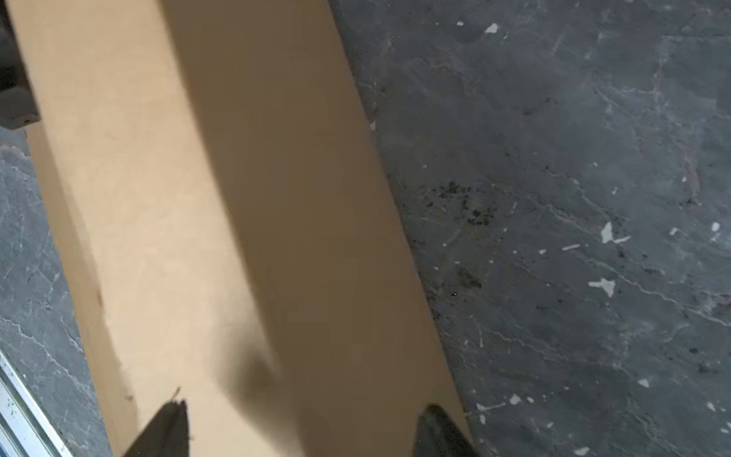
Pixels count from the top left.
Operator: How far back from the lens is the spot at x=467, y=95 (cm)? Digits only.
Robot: 24.1
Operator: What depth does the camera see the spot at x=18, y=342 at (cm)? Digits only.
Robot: 34.4
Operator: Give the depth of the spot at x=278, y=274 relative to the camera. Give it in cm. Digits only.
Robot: 11.9
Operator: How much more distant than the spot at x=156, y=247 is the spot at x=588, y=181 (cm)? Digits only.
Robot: 12.9
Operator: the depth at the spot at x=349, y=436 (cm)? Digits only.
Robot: 13.2
